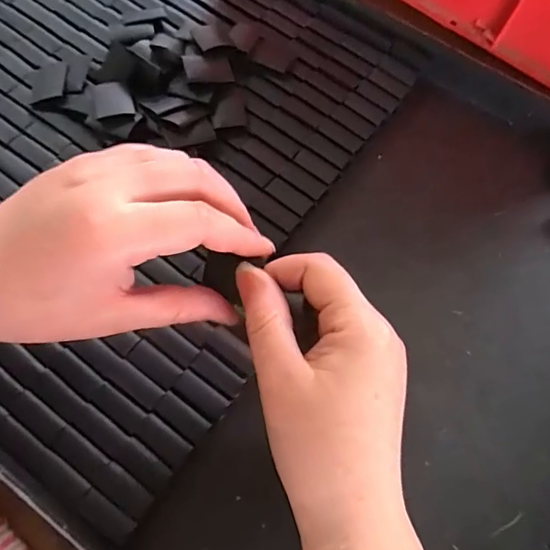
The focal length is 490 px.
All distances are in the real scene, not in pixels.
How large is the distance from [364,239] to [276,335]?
0.455ft

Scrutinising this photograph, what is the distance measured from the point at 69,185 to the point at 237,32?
0.23 metres

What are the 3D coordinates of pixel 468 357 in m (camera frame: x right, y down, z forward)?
(0.119, 0.051, 0.298)

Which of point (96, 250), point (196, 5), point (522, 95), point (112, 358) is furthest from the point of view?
point (196, 5)

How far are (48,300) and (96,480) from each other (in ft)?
0.38

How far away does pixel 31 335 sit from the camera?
215mm

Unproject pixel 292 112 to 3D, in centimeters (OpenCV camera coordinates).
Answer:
(1.2, -11.3, 34.6)

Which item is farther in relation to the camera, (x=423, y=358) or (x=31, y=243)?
(x=423, y=358)

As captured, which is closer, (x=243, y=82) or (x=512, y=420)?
(x=512, y=420)

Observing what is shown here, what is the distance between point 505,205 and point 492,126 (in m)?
0.06

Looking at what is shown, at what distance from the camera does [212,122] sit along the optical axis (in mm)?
336

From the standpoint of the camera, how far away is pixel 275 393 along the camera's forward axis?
7.74 inches

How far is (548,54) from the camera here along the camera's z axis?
1.166 ft

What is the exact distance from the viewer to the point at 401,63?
36.4cm

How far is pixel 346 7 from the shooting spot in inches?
14.94

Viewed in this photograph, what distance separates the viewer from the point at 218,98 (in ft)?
1.11

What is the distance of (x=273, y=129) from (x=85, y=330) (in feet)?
0.64

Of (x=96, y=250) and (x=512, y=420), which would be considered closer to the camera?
(x=96, y=250)

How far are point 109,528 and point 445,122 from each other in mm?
339

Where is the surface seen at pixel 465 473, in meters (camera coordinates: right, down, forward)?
(0.108, 0.113, 0.274)

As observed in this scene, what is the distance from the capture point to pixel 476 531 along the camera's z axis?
0.860 feet

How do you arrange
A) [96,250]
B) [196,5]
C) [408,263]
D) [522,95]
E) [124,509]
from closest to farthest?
[96,250]
[124,509]
[408,263]
[522,95]
[196,5]

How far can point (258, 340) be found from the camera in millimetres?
207
